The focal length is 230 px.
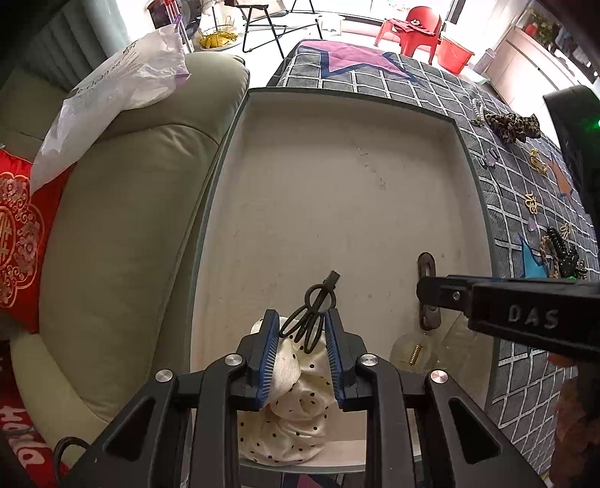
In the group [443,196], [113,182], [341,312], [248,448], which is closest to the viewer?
[248,448]

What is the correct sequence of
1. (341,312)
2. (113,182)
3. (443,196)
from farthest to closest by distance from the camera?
(113,182), (443,196), (341,312)

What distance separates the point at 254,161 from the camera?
183 mm

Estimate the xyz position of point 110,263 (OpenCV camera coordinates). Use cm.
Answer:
(-28.6, 1.0, 25.8)

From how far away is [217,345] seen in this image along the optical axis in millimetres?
142

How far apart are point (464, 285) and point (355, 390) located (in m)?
0.083

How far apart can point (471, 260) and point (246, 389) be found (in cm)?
19.3

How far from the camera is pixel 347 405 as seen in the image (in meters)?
0.064

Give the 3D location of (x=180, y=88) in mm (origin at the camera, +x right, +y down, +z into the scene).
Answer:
(-219, -303, 290)

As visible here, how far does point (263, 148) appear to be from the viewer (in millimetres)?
187

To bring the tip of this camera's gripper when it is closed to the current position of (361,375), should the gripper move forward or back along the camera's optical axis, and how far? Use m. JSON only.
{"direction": "back", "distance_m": 0.059}

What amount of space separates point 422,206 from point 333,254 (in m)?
0.092

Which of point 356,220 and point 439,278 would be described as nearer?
point 439,278

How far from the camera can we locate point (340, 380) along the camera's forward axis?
0.229 feet

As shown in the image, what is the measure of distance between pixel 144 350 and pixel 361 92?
0.481 metres

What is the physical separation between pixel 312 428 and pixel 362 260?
11.9 cm

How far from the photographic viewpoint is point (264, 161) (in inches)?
7.22

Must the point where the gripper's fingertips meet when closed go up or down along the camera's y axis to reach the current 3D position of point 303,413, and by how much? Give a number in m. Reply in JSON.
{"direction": "down", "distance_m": 0.056}

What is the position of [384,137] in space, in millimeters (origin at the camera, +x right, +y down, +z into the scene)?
(80, -115, 193)

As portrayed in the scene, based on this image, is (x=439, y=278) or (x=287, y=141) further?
(x=287, y=141)

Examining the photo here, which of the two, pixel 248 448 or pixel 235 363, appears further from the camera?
pixel 248 448

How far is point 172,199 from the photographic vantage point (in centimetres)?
31.0

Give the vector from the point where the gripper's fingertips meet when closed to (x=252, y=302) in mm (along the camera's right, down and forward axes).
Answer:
(-34, -4, 22)

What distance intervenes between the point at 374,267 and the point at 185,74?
389mm

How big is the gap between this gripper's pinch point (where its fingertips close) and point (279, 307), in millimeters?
26

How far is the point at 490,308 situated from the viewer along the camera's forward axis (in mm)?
66

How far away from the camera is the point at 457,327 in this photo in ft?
0.472
